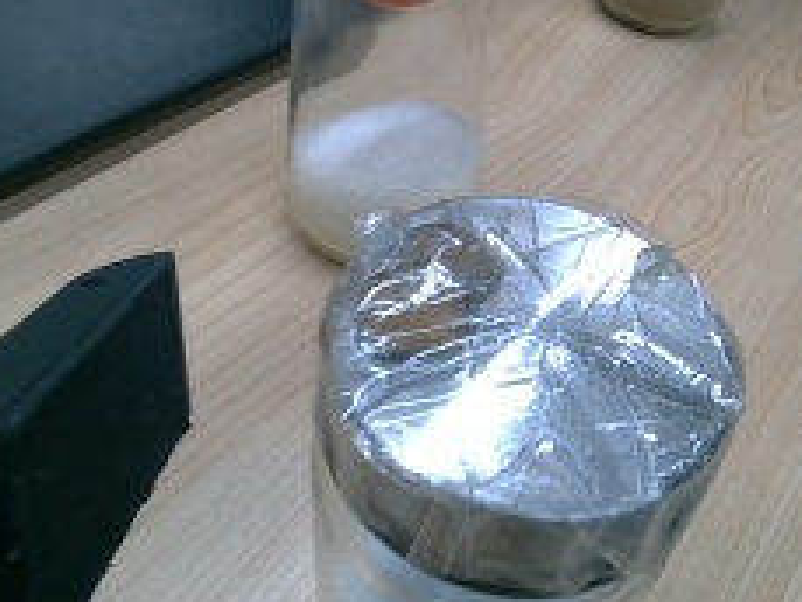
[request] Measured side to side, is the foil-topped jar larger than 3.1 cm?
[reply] Yes
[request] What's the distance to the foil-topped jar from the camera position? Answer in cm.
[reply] 9.0 cm
